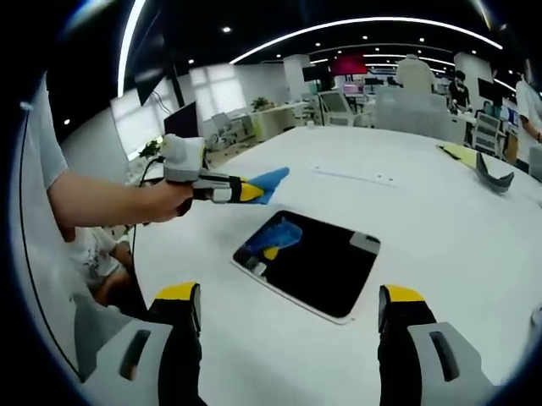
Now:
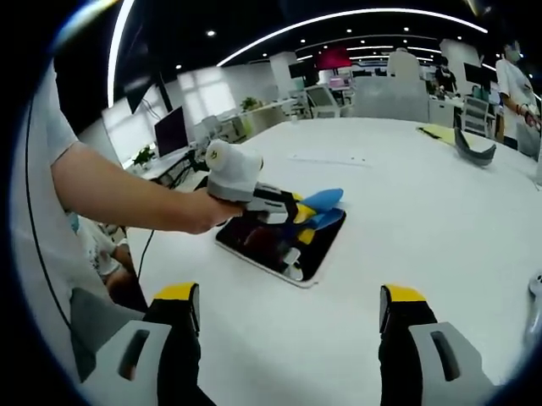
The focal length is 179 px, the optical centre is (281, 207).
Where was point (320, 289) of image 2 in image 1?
[350, 323]
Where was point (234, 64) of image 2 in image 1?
[247, 63]
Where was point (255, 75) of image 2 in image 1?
[268, 75]
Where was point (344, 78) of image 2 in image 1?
[358, 85]
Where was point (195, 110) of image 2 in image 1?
[205, 106]
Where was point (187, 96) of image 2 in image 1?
[198, 92]
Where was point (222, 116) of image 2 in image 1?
[232, 114]
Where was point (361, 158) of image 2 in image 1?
[384, 176]
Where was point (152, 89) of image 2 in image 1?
[164, 82]
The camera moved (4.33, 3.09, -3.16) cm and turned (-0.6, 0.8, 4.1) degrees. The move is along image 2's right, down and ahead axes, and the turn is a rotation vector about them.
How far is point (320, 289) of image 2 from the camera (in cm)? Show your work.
In image 1: (350, 323)
Lens distortion: too large to triangulate
Depth ≈ 21.1 cm
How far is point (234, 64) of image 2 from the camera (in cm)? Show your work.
In image 1: (247, 63)
Lens distortion: too large to triangulate
Depth ≈ 415.6 cm
